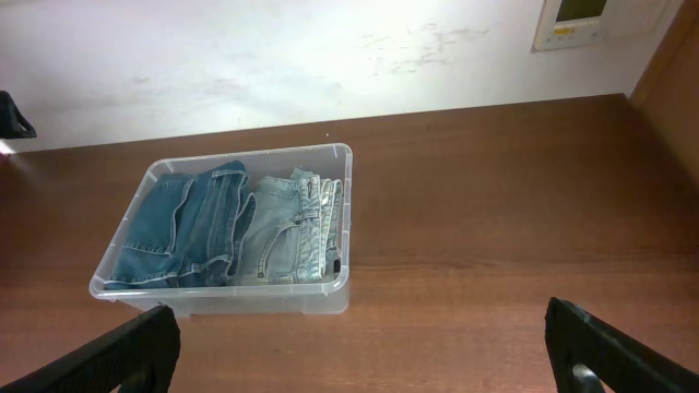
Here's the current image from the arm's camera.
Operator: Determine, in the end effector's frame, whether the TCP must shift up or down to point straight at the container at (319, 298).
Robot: down
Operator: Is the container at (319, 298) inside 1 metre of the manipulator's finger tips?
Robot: yes
